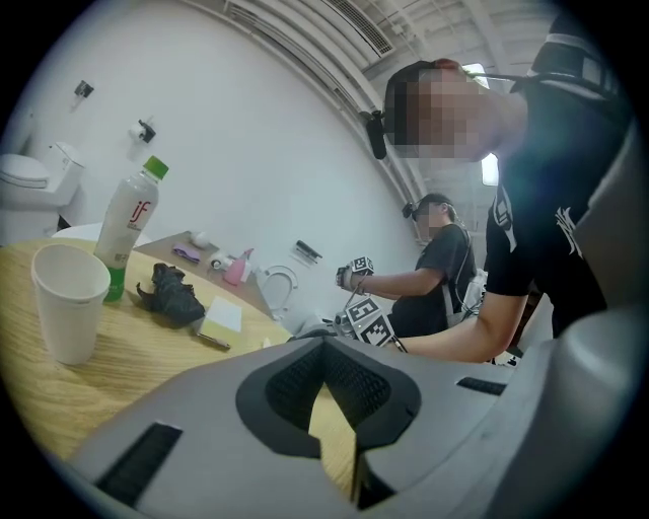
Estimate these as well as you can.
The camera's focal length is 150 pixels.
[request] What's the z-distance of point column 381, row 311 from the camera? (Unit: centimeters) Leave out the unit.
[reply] 24.5
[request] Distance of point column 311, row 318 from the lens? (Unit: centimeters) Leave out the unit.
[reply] 167.2
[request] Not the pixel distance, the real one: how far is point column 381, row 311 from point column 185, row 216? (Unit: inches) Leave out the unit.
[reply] 53.3
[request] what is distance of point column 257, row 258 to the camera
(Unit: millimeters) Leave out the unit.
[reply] 1267
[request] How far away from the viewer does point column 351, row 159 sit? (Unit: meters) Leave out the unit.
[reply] 1.555
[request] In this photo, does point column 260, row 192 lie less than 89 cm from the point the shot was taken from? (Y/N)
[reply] N
